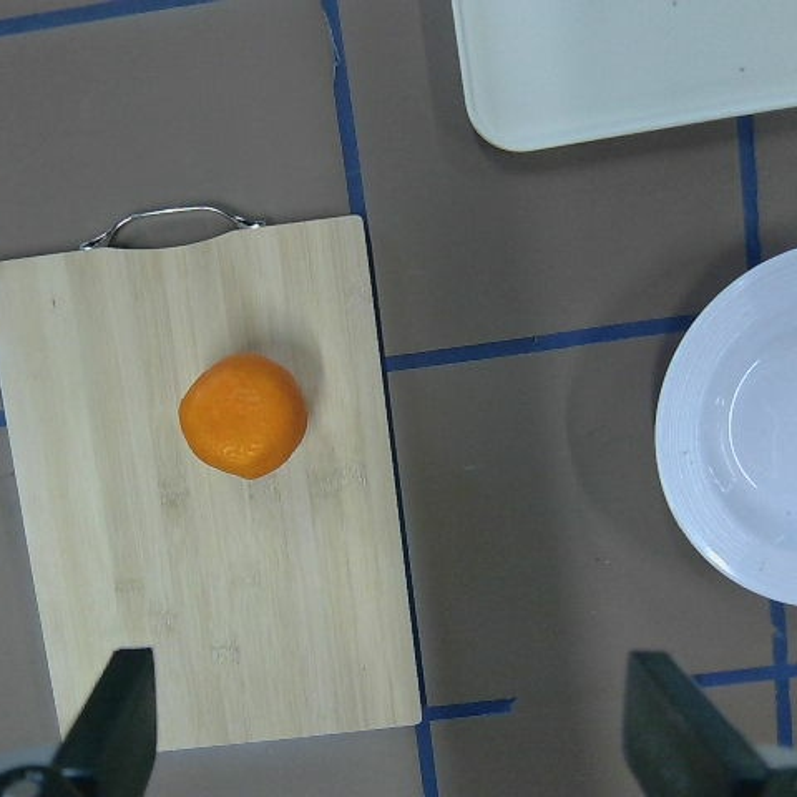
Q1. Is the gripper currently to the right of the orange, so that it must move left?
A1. Yes.

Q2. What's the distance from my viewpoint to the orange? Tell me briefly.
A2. Depth: 429 millimetres.

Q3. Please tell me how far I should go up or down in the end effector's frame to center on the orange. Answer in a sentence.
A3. Moving 21 millimetres up aligns it.

